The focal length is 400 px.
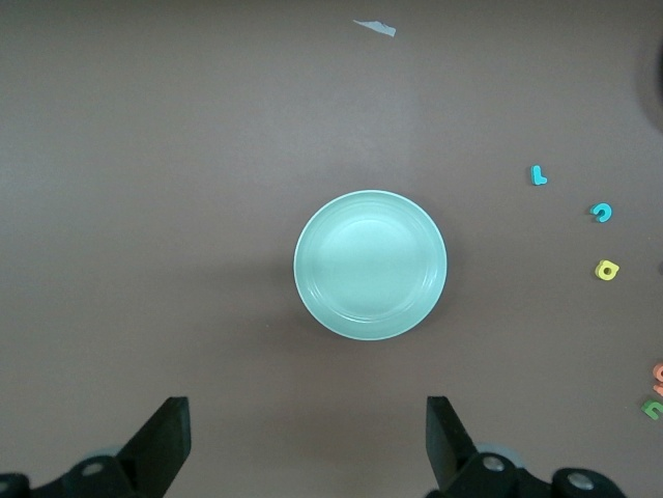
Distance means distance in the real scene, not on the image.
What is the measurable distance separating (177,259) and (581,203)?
1.808 feet

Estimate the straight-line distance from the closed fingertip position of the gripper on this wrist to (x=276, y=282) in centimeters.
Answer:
39.3

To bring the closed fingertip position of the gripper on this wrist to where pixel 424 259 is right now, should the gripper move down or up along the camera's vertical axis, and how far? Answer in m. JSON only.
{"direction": "up", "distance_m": 0.054}

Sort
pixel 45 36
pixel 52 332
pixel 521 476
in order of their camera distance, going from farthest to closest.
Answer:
1. pixel 52 332
2. pixel 45 36
3. pixel 521 476

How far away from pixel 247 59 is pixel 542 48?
376mm

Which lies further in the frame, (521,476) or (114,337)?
(114,337)

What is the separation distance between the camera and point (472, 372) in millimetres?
571

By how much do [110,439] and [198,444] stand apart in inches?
5.10

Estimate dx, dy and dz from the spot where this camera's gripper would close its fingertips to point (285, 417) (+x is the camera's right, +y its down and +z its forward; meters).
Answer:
(-0.061, 0.175, 0.415)

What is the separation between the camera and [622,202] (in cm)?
53.5

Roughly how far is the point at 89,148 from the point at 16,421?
41.1 cm

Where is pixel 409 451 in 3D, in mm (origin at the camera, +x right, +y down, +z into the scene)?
(110, 292, 588)

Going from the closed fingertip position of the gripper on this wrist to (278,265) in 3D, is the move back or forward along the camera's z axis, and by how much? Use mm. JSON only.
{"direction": "forward", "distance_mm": 382}

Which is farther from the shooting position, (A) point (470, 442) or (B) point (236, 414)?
(B) point (236, 414)

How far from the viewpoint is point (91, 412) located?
57.8 centimetres

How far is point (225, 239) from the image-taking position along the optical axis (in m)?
0.541

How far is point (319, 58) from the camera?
0.507 meters

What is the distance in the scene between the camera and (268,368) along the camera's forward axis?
568 millimetres

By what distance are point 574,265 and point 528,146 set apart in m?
0.174

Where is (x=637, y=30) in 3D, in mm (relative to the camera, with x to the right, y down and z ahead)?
(381, -280, 503)

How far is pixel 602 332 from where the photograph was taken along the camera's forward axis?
56.3 centimetres

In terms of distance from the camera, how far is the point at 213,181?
52.9 centimetres

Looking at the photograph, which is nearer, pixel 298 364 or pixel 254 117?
pixel 254 117

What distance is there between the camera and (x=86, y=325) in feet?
1.832

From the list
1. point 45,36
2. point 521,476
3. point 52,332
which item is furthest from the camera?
point 52,332

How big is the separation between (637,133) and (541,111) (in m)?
0.132

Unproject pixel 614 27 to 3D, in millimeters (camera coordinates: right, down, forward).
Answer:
(353, -284, 503)
